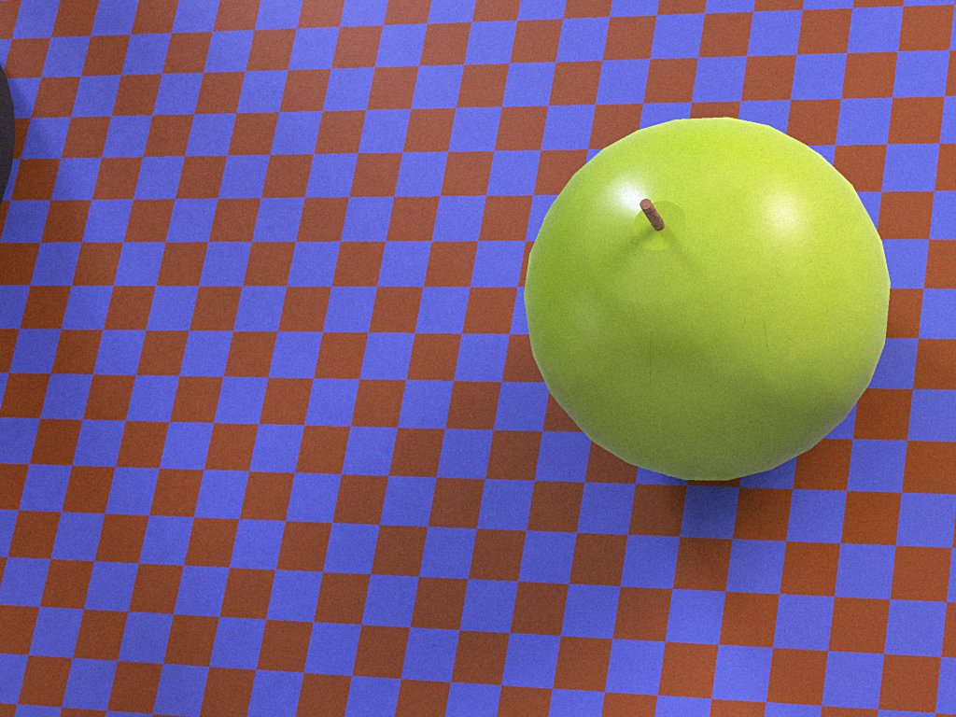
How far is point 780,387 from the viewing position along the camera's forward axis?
0.556 m

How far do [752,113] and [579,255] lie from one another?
10.1 centimetres

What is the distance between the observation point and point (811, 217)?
1.832 feet

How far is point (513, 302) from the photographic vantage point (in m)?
0.649

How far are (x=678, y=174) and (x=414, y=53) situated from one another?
14.6cm

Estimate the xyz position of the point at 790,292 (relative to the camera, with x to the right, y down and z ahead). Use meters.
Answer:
(0.065, -0.014, 0.552)

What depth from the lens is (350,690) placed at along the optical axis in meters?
0.622

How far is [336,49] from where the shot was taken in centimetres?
69.8

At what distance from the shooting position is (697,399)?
0.556 metres

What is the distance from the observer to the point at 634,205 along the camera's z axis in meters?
0.562

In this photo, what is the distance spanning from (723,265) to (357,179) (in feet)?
0.508

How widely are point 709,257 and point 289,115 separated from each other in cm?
17.8

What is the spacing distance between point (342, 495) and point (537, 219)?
0.273 feet

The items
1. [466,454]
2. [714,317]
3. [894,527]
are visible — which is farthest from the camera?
[466,454]

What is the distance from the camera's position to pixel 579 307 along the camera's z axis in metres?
0.563

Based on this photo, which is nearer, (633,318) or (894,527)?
(633,318)

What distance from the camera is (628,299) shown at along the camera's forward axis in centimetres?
55.5

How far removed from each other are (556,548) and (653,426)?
0.066m

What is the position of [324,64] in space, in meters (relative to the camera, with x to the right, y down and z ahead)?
(-0.040, -0.077, 0.698)

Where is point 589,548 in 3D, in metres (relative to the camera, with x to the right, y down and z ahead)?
(0.026, 0.044, 0.616)

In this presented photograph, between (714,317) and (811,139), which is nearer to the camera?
(714,317)

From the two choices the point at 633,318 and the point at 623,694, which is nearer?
the point at 633,318

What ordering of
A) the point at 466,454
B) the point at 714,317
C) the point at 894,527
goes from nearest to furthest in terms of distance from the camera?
the point at 714,317
the point at 894,527
the point at 466,454
